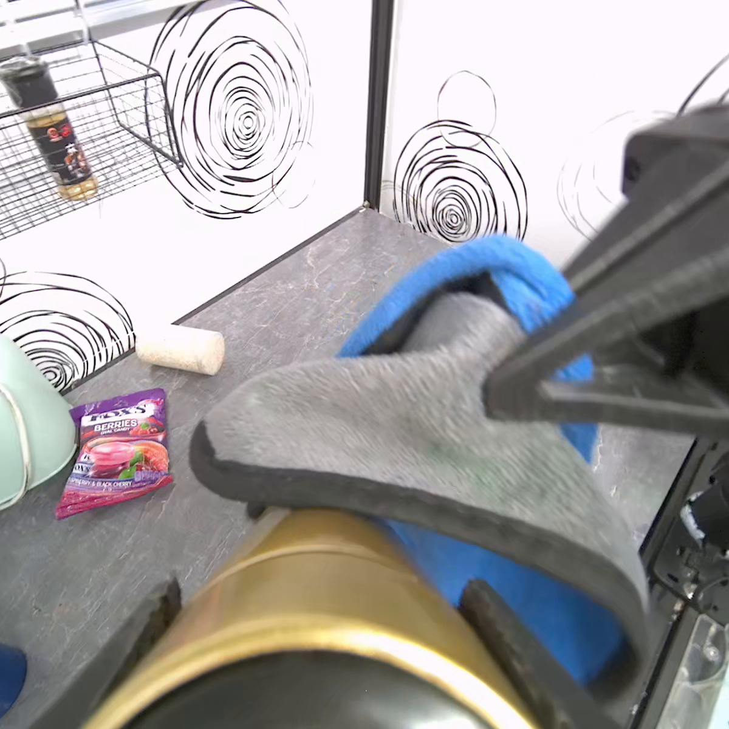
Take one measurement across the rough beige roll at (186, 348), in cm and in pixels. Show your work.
Physical span ≈ 13.6 cm
Edge pixels: (136, 340), (224, 355)
Apparent span = √((224 - 136)² + (355 - 340)²) = 89 px
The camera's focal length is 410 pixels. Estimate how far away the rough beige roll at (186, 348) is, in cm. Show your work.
Distance from the camera = focal length × physical span / apparent span = 410 × 13.6 / 89 = 62.7 cm
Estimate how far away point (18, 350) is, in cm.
50.8
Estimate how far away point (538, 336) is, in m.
0.105
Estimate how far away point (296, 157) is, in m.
0.791
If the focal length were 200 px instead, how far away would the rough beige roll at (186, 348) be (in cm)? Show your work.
Distance from the camera = focal length × physical span / apparent span = 200 × 13.6 / 89 = 30.6 cm
